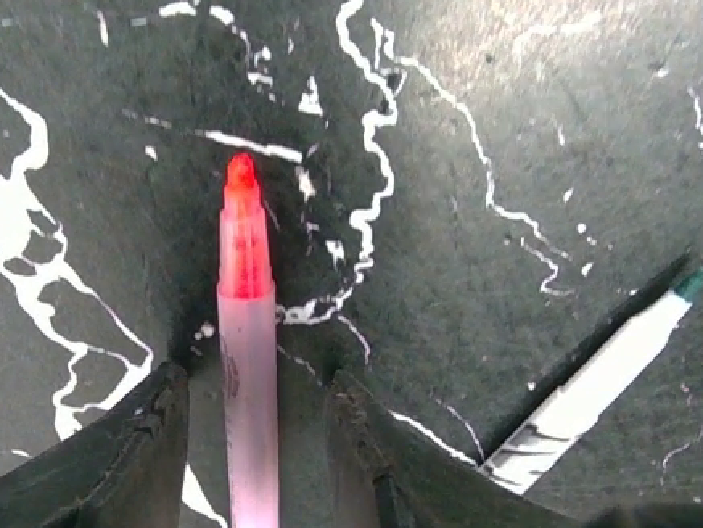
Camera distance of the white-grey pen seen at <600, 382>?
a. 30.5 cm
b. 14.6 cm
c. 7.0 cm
b
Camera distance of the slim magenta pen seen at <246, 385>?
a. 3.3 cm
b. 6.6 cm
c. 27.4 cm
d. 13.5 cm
d
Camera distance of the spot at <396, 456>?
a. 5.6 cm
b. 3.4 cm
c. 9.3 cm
c
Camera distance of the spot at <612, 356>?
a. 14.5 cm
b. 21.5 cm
a
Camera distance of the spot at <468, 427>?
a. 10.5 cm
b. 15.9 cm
b
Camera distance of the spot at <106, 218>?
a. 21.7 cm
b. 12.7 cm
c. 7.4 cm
b
